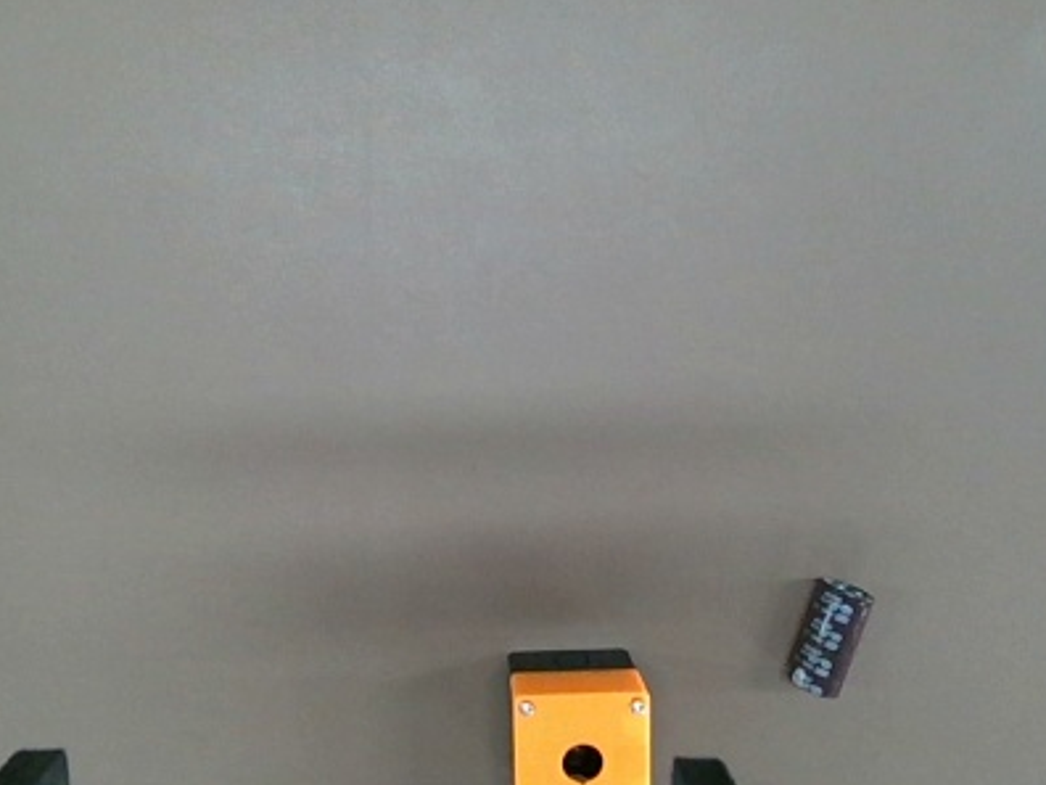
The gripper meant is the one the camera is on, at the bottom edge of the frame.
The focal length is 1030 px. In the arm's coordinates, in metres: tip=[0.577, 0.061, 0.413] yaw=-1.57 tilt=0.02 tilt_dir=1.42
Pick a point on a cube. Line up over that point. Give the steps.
Cube: pixel (582, 749)
Where the gripper would land: (432, 432)
Error right in the image ~ 0.081 m
Error up in the image ~ -0.171 m
Image right, in the arm's axes = (cos(yaw), sin(yaw)) = (cos(-1.57), sin(-1.57)) = (0.001, -1.000)
Image up, in the arm's axes = (-sin(yaw), cos(yaw)) = (1.000, 0.001)
Move = error right * image right + error up * image up = 0.081 * (0.001, -1.000) + (-0.171) * (1.000, 0.001) = (-0.171, -0.081) m
Goal = tip + move = (0.577, 0.061) + (-0.171, -0.081) = (0.406, -0.020) m
Distance to move = sqrt((-0.171)**2 + (-0.081)**2) = 0.189 m
Lined up already (within 0.02 m)? 0.189 >= 0.02, so no
